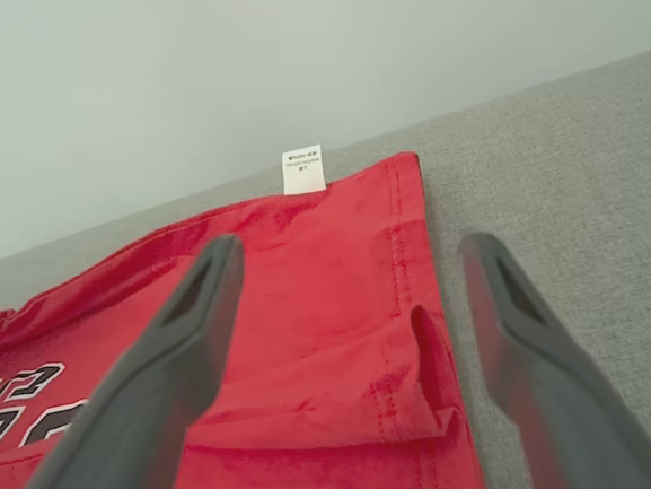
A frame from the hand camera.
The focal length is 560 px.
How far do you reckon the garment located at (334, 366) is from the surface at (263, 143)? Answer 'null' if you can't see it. 415 mm
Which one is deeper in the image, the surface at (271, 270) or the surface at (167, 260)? The surface at (167, 260)
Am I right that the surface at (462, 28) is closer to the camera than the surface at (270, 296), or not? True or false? False
